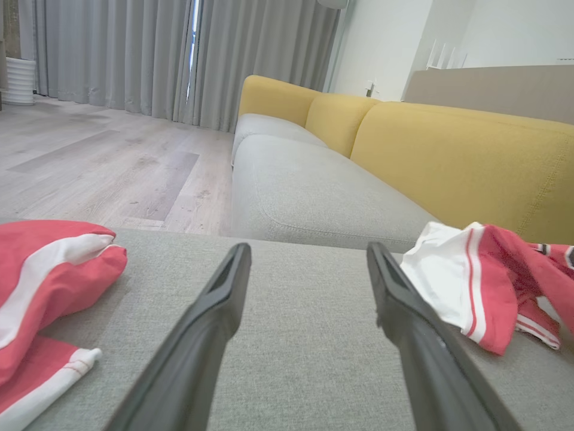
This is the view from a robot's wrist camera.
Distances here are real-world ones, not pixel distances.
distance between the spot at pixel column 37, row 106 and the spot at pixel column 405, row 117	2971 millimetres
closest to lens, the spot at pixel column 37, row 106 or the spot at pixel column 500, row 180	the spot at pixel column 500, row 180
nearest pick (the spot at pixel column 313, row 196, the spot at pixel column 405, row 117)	the spot at pixel column 313, row 196
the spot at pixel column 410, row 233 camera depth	663 millimetres
